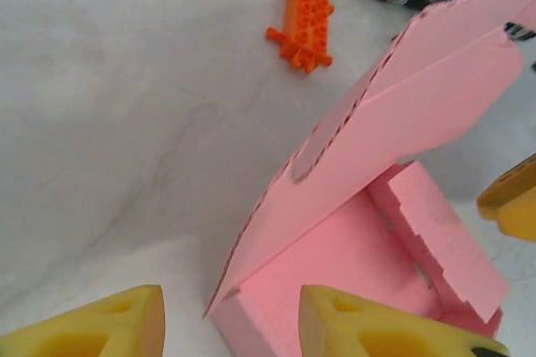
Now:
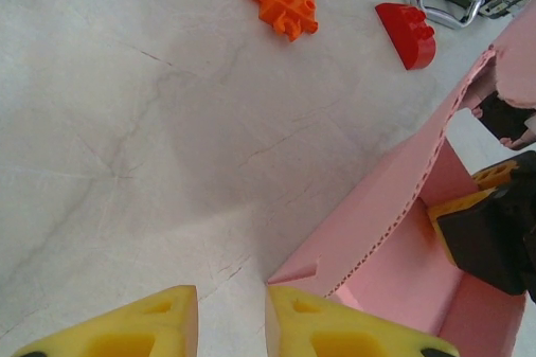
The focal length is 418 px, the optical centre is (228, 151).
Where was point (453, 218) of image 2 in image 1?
moved
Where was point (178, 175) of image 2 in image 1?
[207, 184]
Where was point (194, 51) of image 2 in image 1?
[222, 86]
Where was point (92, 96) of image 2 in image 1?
[142, 124]
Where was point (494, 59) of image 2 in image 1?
moved
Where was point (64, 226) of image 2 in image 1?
[120, 219]
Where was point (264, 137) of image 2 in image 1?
[281, 154]
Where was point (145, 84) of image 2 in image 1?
[182, 114]
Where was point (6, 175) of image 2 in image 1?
[81, 181]
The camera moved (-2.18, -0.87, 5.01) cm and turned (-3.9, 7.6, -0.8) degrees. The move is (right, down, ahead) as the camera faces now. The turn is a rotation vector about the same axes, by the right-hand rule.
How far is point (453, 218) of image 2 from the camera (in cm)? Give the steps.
Match in image 1: it moved, so can't triangulate
Estimated depth ≈ 23.3 cm
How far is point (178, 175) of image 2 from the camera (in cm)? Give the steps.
Match in image 1: (207, 184)
Lens distortion: small
Without the rotation = (207, 184) rotated by (3.9, -7.6, 0.8) degrees = (151, 155)
Parallax in x = 151 - 178 = -27 px
Pixels from centre = 151 - 228 = -77 px
Depth = (focal length × move right - pixels from centre × move ahead) / parallax = (418 × (-2.18) - (-77) × 5.01) / (-27) = (-911.24 - (-385.77)) / (-27) = -525.47 / (-27) = 19.5 cm
